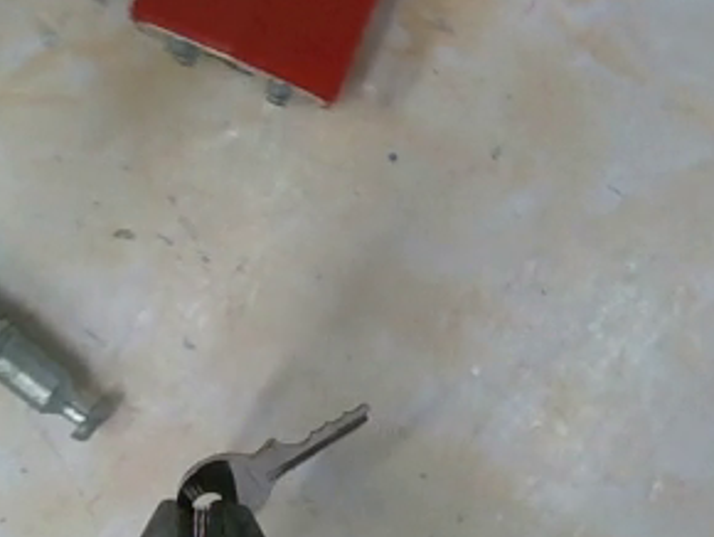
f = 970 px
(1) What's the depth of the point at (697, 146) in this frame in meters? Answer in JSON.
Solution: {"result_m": 0.163}
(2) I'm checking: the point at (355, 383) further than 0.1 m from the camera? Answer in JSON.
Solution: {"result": true}
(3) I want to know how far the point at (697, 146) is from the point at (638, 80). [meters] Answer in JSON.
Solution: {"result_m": 0.014}
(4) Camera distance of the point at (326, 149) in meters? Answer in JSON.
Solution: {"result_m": 0.166}
